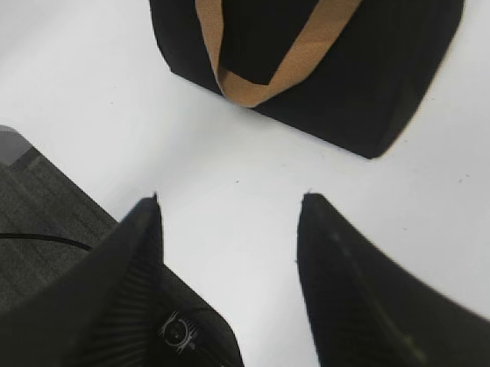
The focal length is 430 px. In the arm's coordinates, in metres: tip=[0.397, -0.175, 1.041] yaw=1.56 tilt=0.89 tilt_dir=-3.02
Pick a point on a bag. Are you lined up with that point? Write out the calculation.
Bag: pixel (323, 38)
Spot straight below the gripper: (276, 309)
Error right in the picture ≈ 0.049 m
Error up in the picture ≈ 0.165 m
Picture right, in the arm's axes = (cos(yaw), sin(yaw)) = (cos(1.56), sin(1.56)) = (0.011, 1.000)
Picture up, in the arm's axes = (-sin(yaw), cos(yaw)) = (-1.000, 0.011)
Move = error right × picture right + error up × picture up = 0.049 × (0.011, 1.000) + 0.165 × (-1.000, 0.011) = (-0.164, 0.051) m
New position = tip + move = (0.397, -0.175) + (-0.164, 0.051) = (0.233, -0.124) m
Distance to move = √((-0.164)² + 0.051²) = 0.172 m
Lined up (within 0.02 m)? 0.172 ≥ 0.02, so no
